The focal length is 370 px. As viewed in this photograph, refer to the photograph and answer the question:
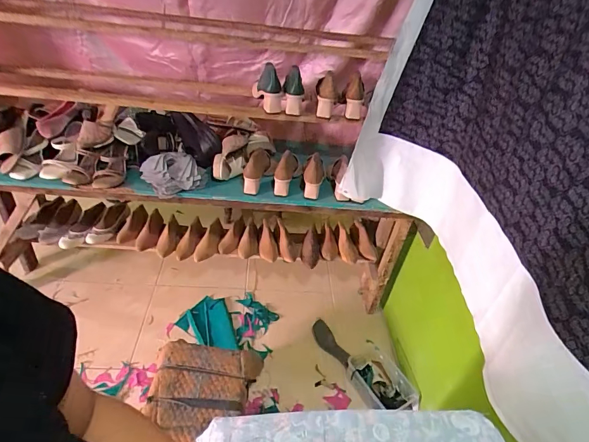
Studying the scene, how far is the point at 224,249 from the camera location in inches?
62.63

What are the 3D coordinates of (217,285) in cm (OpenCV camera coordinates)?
(-36.0, 30.0, 173.4)

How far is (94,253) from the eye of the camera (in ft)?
5.70

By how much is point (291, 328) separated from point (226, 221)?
2.471ft

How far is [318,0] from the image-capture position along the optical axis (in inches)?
54.99

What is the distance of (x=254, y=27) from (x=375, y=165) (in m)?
0.64

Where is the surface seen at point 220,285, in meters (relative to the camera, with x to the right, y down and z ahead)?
(-0.344, 0.303, 1.730)

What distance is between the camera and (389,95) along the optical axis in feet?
3.76

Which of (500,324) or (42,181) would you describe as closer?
(500,324)

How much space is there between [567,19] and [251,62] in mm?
967

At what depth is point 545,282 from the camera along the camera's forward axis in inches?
27.53

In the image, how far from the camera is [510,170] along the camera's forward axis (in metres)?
0.88

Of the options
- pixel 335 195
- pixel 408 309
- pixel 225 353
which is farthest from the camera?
pixel 408 309

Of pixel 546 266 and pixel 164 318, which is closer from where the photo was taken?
pixel 546 266

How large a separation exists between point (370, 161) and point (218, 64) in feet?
2.28

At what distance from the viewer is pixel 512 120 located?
921 millimetres

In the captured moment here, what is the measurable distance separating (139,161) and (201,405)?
79.8 cm

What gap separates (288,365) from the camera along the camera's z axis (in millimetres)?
1443

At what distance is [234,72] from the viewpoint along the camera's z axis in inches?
58.75

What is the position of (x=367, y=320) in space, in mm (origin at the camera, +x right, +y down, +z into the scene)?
(323, 438, 1639)

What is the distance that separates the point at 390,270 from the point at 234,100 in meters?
0.90

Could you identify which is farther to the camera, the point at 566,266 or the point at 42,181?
the point at 42,181

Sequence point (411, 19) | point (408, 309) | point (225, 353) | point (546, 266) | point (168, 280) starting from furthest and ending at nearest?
1. point (168, 280)
2. point (408, 309)
3. point (225, 353)
4. point (411, 19)
5. point (546, 266)
